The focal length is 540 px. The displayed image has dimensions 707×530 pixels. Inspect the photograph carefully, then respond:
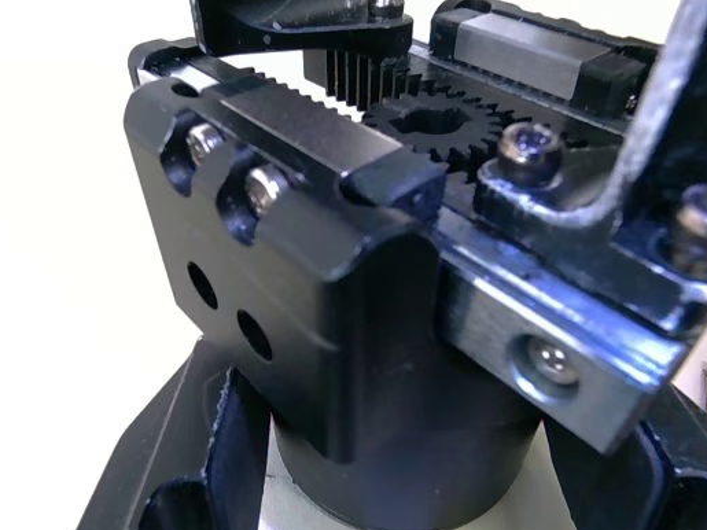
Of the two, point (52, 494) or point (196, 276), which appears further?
point (52, 494)

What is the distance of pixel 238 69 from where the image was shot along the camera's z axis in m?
0.07

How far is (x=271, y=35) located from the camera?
7.7 cm

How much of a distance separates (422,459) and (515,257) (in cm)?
3.5

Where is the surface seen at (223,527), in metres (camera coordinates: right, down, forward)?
(-0.015, 0.031, 0.063)

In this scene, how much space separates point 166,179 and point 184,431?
29 mm

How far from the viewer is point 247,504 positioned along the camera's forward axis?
71 millimetres

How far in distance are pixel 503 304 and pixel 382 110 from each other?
31mm

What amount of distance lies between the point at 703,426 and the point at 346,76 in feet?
0.22

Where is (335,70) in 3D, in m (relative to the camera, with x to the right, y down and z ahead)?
(-0.003, -0.029, 0.083)

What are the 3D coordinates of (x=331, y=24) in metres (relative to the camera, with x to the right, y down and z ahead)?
(-0.003, -0.033, 0.076)

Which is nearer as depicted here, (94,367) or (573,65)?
(573,65)

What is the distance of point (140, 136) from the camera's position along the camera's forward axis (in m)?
0.06

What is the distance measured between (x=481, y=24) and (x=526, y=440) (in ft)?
0.20

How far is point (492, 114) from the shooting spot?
0.221ft

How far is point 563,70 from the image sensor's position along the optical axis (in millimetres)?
68

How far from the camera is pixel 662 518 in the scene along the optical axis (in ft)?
0.20

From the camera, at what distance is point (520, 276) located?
52mm

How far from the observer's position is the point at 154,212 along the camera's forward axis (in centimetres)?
6.7
